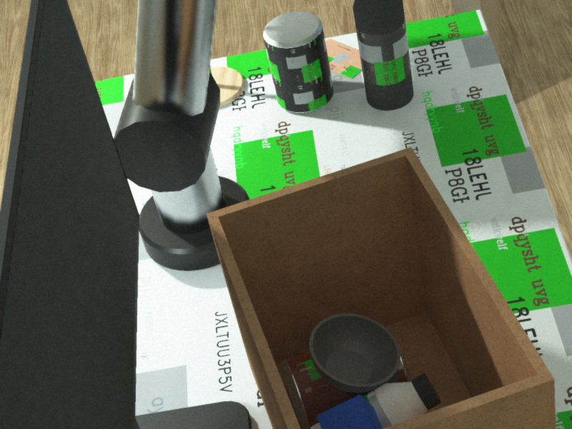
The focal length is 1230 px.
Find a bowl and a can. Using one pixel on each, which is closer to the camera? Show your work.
Bowl: pixel (354, 352), depth ≈ 112.8 cm
Can: pixel (299, 61), depth ≈ 150.1 cm
Compare the depths: 112.8 < 150.1
Closer: bowl
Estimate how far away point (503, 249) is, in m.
1.33
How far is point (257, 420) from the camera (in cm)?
121.8
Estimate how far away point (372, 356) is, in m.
1.12
